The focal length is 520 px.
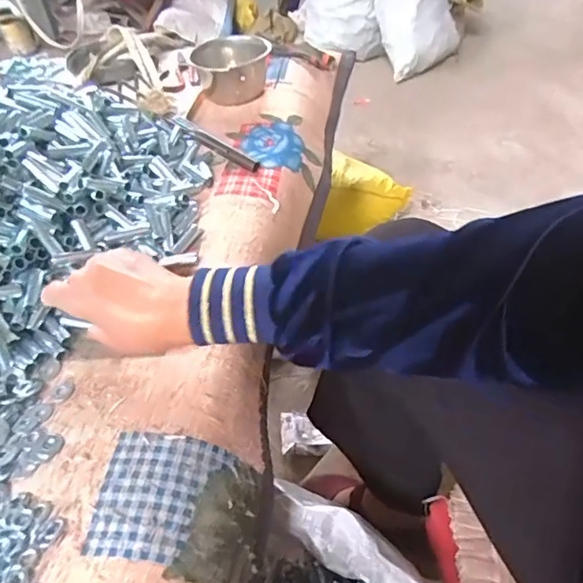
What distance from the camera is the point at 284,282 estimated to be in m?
0.356

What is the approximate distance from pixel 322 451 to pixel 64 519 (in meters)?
0.614

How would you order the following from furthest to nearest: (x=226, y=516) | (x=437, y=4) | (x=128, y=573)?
1. (x=437, y=4)
2. (x=226, y=516)
3. (x=128, y=573)

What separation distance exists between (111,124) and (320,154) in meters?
0.287

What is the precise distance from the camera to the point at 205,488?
1.161 ft

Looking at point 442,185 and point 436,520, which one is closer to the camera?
point 436,520

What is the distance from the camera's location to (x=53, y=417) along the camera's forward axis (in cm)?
39.9

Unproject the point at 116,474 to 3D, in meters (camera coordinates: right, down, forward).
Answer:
(-0.120, 0.126, 0.354)

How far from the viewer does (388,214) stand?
1294mm

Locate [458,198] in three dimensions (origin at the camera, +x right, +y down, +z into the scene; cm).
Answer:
(48.8, -27.3, 150.8)

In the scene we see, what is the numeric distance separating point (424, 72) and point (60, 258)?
1974 mm

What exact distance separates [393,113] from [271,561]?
1.675m

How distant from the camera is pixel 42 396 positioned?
422 millimetres

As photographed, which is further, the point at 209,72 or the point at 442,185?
the point at 442,185

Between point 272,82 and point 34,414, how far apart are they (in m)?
0.611

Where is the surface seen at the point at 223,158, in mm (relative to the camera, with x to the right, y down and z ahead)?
(-86, -168, 651)

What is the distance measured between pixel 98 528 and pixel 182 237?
0.291m

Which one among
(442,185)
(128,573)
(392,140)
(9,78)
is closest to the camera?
(128,573)

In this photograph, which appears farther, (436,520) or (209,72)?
(209,72)

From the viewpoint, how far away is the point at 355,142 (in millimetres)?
1694

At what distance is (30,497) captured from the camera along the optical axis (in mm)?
354

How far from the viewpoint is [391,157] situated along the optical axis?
1657 millimetres

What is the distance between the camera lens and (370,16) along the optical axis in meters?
2.070
